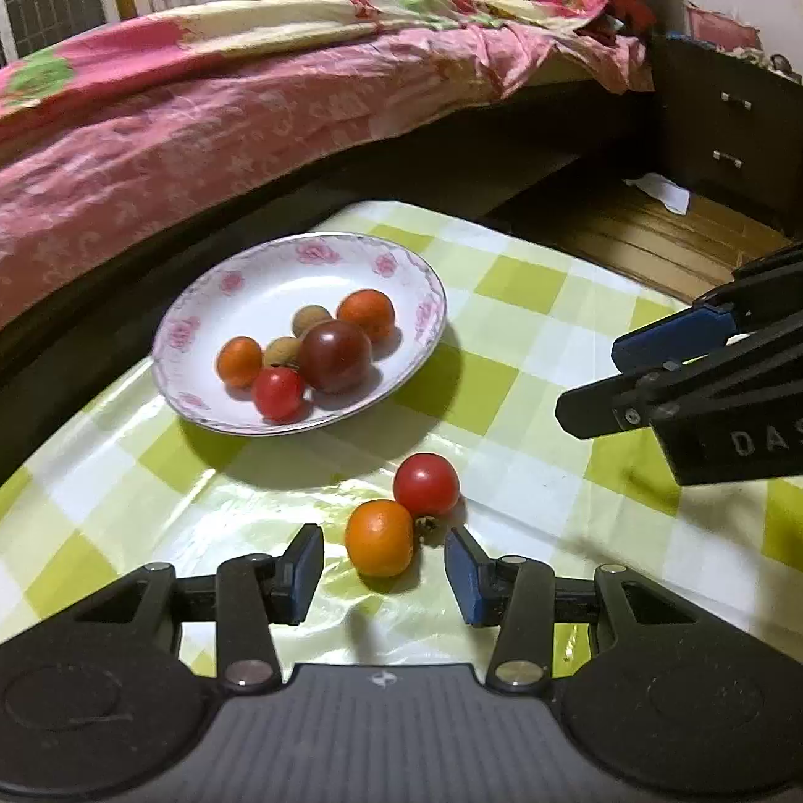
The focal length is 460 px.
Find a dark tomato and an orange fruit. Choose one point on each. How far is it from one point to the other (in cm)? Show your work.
Dark tomato: pixel (335, 355), depth ≈ 23.3 cm
Orange fruit: pixel (379, 537), depth ≈ 18.3 cm
Gap across the image ≈ 8.5 cm
Depth gap = 23.3 − 18.3 = 5.0 cm
Straight-line distance = √(gap across the image² + depth gap²) = √(8.5² + 5.0²) = 9.9 cm
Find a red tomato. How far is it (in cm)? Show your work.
Location: (427, 484)
Edges: (393, 487), (459, 481)
Size in the image = √((459 − 393)² + (487 − 481)²) = 66 px
Real size ≈ 2.9 cm
Distance from the camera = focal length × real size ÷ size in the image = 460 × 2.9 ÷ 66 = 20.2 cm
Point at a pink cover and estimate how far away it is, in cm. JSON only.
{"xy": [132, 142], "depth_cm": 24.0}
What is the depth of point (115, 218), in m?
0.251
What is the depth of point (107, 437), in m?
0.254
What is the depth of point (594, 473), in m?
0.215
